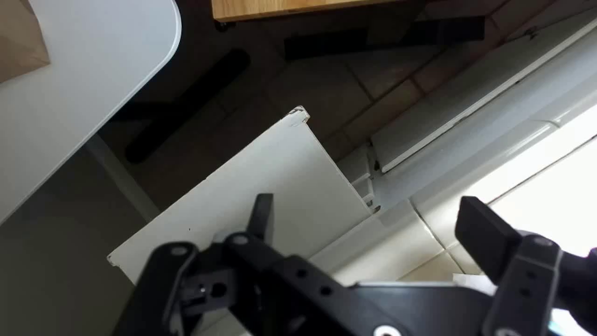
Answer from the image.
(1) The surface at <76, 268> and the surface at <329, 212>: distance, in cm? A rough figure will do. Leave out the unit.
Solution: 81
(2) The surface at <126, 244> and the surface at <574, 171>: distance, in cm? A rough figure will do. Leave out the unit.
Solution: 59
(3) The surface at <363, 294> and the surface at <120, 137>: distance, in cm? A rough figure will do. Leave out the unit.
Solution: 153
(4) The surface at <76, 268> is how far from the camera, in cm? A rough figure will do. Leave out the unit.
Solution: 92
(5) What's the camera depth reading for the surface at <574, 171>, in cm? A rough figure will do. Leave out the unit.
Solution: 33
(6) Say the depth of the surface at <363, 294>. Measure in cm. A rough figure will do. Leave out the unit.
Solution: 9
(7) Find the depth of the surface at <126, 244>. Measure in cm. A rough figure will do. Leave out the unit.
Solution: 54
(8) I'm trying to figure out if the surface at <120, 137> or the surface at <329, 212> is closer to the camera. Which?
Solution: surface at <329, 212>
